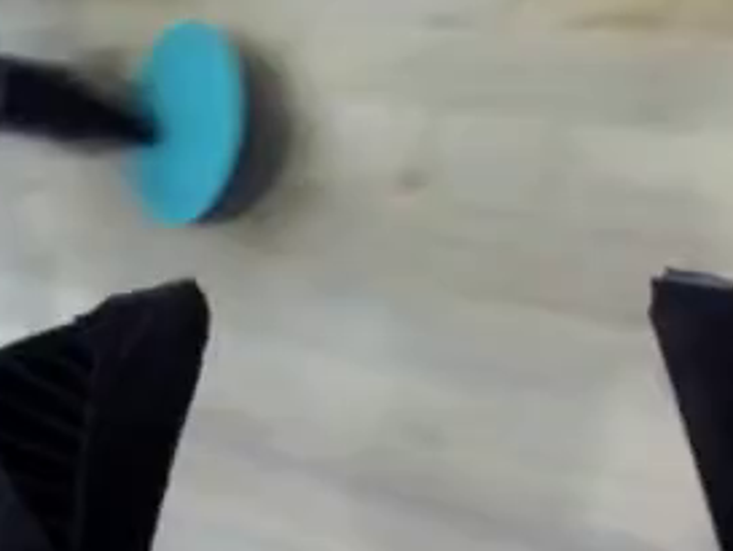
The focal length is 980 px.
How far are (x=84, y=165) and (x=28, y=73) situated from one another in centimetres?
10.3

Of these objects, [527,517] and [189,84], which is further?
[189,84]

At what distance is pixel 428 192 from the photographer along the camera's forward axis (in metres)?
0.494

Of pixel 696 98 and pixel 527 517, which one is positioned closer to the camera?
pixel 696 98

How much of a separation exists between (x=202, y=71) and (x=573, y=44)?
20.3 centimetres

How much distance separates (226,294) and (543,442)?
0.199 metres

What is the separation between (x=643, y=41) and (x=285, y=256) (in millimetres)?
218

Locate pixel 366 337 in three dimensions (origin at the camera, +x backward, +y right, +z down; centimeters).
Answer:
(-51.1, 0.0, 3.2)

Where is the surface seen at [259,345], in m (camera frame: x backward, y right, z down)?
(-0.545, -0.058, 0.038)

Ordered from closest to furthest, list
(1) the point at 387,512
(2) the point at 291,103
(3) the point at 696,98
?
1. (3) the point at 696,98
2. (1) the point at 387,512
3. (2) the point at 291,103

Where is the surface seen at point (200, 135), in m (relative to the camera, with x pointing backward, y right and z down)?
(-0.538, -0.090, -0.076)

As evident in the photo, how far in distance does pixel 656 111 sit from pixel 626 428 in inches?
5.67

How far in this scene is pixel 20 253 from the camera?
64.1cm

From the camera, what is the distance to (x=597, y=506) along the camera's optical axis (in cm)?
44.6

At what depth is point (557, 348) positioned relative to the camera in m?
0.457

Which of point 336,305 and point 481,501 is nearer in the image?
point 481,501

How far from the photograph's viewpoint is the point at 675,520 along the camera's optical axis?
42.8 cm

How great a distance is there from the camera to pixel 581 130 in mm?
454

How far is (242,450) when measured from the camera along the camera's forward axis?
549 millimetres

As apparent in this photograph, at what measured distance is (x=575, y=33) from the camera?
456 mm

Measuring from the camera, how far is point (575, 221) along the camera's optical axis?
454mm

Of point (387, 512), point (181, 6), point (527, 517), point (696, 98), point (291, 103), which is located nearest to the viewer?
point (696, 98)

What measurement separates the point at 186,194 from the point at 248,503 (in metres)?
0.172
